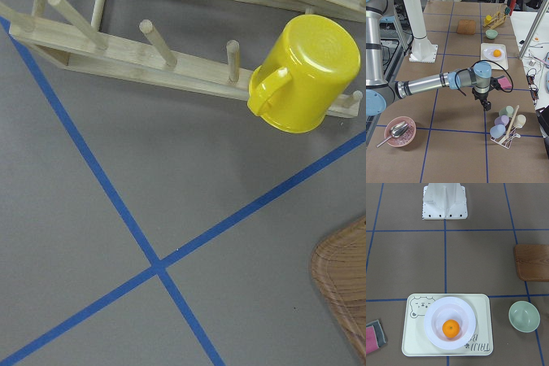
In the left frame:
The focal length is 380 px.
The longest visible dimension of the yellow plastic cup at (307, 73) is 94 millimeters.
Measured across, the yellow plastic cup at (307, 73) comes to 63 millimeters.
